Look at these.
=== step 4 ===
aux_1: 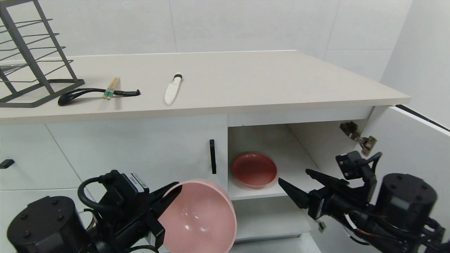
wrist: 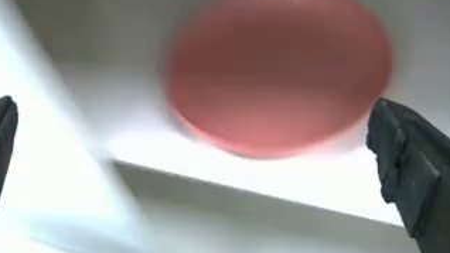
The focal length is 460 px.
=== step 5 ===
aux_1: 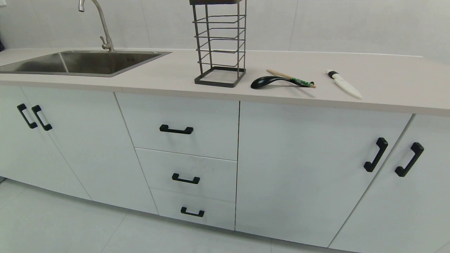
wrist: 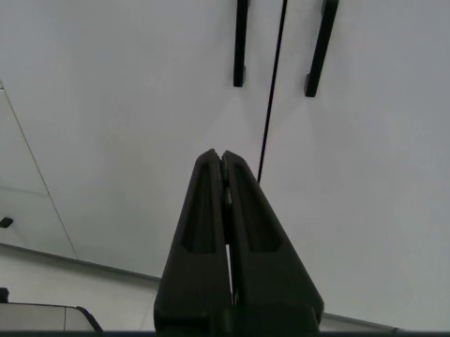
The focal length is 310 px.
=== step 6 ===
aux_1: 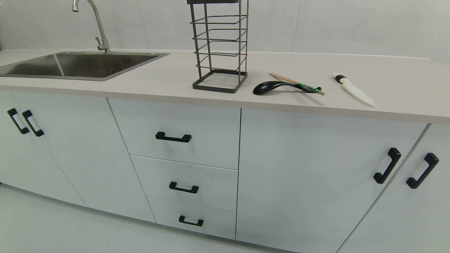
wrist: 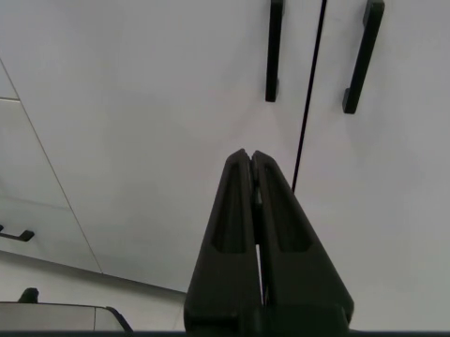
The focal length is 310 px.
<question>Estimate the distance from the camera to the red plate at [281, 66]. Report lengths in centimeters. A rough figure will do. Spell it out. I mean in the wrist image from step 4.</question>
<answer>thirty-five centimetres</answer>
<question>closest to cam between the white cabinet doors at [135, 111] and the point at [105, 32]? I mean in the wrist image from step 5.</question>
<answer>the point at [105, 32]</answer>
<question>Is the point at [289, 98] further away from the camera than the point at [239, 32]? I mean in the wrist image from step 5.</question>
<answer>yep</answer>
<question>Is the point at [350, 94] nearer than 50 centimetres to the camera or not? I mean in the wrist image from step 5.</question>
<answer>yep</answer>
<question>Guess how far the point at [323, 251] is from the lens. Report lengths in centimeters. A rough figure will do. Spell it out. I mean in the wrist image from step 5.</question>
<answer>fifty-four centimetres</answer>
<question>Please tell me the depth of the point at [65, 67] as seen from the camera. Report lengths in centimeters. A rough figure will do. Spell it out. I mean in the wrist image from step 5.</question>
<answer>forty centimetres</answer>
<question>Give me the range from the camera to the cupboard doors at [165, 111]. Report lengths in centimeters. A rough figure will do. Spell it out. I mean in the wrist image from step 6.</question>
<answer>thirty-nine centimetres</answer>
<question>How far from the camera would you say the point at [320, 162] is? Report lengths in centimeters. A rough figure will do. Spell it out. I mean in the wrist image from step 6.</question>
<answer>thirty-seven centimetres</answer>
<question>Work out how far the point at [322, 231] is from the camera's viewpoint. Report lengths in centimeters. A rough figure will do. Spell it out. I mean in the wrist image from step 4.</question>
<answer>fifty-eight centimetres</answer>
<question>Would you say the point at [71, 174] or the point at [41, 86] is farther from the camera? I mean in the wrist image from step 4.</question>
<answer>the point at [71, 174]</answer>
